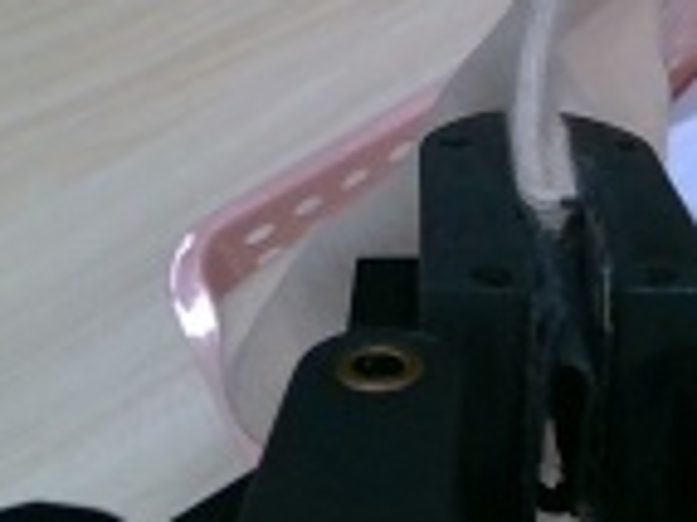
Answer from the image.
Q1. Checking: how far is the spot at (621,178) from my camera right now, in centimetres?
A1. 10.1 cm

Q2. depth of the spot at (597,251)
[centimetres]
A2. 8.9 cm

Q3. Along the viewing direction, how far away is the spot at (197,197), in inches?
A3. 14.6 in

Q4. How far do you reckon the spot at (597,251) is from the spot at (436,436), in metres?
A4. 0.029 m

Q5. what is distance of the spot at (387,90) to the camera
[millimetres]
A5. 378 mm

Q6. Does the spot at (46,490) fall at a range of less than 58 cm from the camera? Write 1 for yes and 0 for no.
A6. 1

